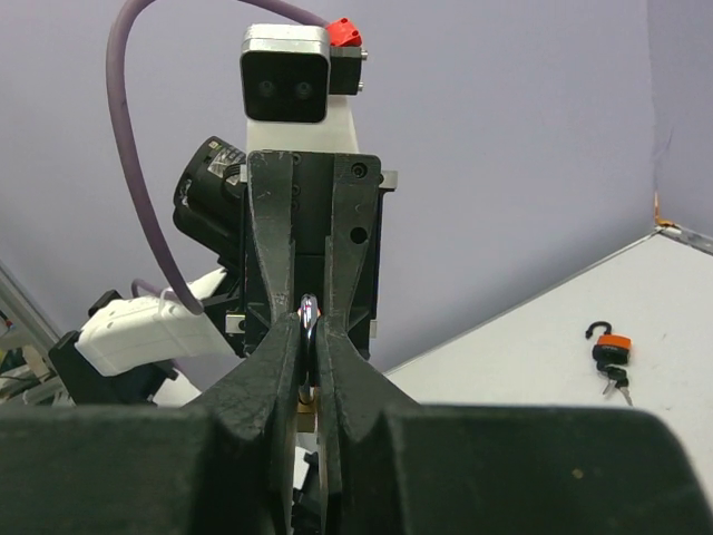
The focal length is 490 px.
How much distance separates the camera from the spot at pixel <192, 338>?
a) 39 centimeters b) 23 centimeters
a
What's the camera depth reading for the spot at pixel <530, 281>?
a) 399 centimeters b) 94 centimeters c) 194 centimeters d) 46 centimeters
b
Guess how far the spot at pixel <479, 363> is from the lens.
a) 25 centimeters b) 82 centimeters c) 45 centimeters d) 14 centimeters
b
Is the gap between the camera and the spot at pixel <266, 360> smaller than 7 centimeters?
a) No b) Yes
a
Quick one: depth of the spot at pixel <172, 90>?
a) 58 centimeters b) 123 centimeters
a
